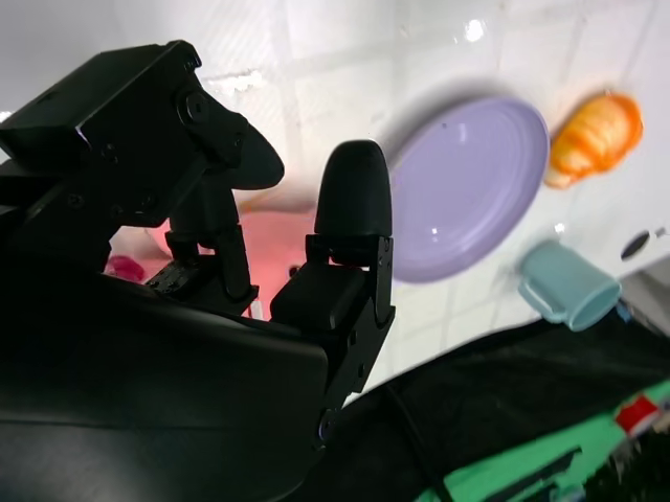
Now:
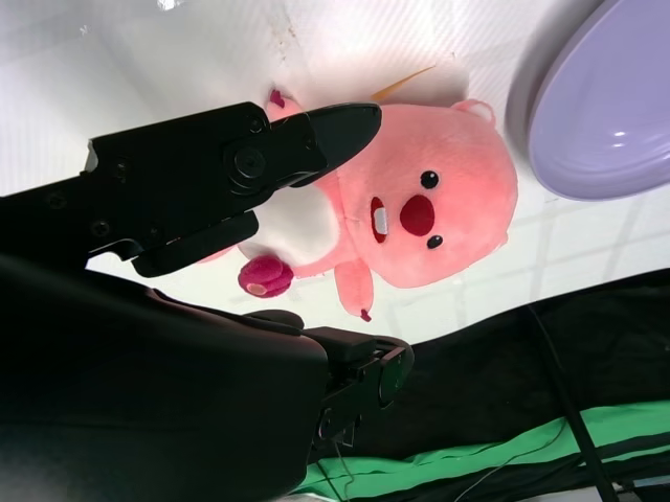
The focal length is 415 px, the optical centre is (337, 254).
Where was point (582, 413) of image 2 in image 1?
[445, 479]
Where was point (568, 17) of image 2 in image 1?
[385, 150]
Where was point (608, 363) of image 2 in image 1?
[458, 428]
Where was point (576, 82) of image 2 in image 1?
[396, 194]
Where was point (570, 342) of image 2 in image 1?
[425, 414]
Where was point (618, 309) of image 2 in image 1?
[457, 377]
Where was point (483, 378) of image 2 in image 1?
[356, 465]
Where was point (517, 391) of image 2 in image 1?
[388, 472]
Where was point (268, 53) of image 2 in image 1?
hidden
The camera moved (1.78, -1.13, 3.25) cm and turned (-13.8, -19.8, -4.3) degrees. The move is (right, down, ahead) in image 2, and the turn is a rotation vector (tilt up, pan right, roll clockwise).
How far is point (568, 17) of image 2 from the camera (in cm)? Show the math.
Same point in image 1: (385, 150)
Lens distortion: small
Without the rotation = (385, 150) rotated by (13.8, 19.8, 4.3) degrees = (572, 24)
Disparity in y = 24 - 17 = 7 px, too small to triangulate
Depth by eye ≈ 24.2 cm
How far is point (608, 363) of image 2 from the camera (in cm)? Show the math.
Same point in image 1: (458, 428)
Lens distortion: small
Without the rotation = (458, 428) rotated by (13.8, 19.8, 4.3) degrees = (609, 352)
Disparity in y = 352 - 363 = -11 px
Pixels from centre = 352 - 254 = 98 px
Depth = (focal length * move down - pixels from centre * move ahead) / disparity = (415 * (-1.13) - 98 * 3.25) / (-11) = (-468.95 - 318.5) / (-11) = -787.45 / (-11) = 71.6 cm
